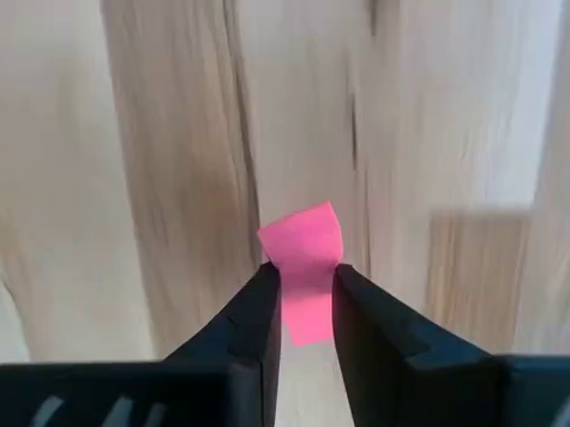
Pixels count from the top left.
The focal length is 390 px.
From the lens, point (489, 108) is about 0.12 m away.
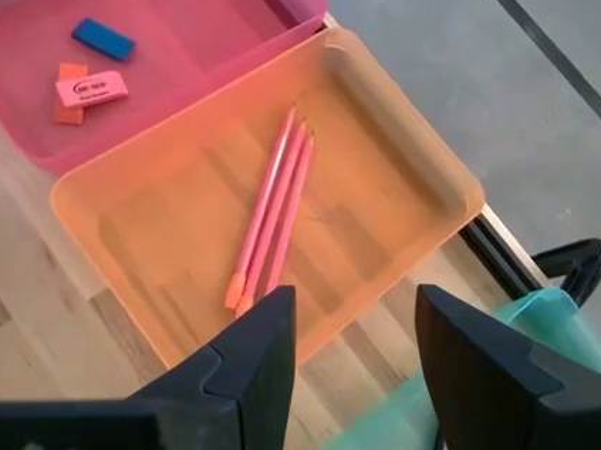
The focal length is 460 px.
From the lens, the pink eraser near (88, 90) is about 0.37 m away.
